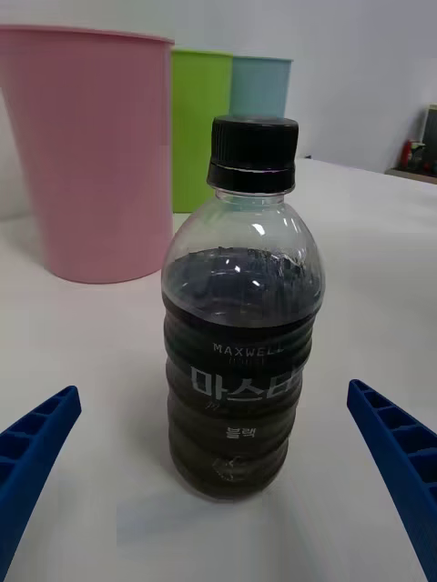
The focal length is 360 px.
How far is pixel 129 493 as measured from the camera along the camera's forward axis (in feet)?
0.628

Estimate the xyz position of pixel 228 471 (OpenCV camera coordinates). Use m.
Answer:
(0.006, 0.088, 0.175)

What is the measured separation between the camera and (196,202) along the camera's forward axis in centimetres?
57.8

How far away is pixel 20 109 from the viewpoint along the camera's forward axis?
301 millimetres

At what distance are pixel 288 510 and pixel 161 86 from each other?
1.128 feet

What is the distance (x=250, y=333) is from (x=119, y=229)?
0.866 ft

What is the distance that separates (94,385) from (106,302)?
113mm

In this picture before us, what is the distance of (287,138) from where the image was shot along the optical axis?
0.376 feet

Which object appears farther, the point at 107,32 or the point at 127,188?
the point at 127,188

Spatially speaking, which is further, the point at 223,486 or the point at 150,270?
the point at 150,270

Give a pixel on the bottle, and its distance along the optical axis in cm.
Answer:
[242, 336], 13.1 cm

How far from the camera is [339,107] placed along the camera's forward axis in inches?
40.17

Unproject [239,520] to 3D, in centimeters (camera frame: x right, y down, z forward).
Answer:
(1.2, 11.7, 18.1)

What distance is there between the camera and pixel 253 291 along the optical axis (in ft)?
0.414

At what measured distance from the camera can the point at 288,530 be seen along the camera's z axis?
0.178 metres

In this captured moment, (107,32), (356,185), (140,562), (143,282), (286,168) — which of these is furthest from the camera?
(356,185)

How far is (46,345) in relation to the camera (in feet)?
0.976

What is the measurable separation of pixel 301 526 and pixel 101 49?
348 mm
